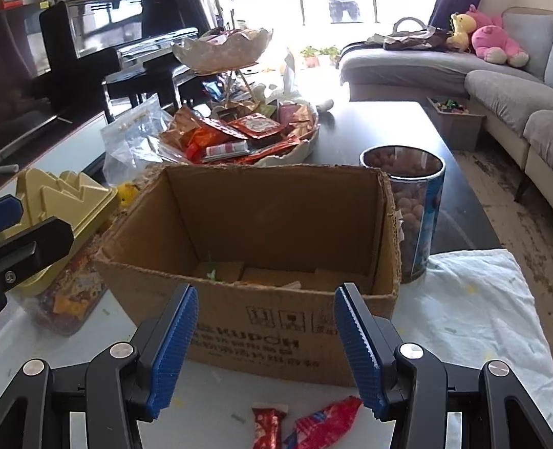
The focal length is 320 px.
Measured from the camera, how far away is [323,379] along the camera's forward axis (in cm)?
26.0

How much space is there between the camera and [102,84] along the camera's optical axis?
4.527 ft

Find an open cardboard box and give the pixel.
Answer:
(272,231)

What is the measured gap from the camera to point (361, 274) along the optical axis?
359 millimetres

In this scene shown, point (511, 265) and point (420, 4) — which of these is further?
point (420, 4)

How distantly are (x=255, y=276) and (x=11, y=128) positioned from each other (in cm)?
167.1

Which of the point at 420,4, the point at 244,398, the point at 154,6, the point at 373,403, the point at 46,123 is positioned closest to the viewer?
the point at 373,403

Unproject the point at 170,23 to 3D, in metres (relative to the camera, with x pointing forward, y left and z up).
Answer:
(2.209, 0.905, 1.719)

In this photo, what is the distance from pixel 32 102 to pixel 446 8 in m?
2.97

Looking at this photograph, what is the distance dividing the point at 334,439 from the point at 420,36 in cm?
219.4

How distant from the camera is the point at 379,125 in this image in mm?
753

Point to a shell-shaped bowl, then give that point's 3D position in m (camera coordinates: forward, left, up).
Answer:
[251, 138], at (0.494, 0.040, 0.138)

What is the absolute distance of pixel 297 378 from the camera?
271mm

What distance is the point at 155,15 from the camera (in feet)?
6.60

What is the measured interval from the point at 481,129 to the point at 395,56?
62.7cm

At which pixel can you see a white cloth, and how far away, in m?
(466, 313), 0.306 m

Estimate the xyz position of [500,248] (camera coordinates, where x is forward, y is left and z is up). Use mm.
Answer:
(373, -324, -40)

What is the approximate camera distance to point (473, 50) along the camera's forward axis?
1703 mm

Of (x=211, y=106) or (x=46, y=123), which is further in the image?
(x=46, y=123)

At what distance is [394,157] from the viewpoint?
0.35 m
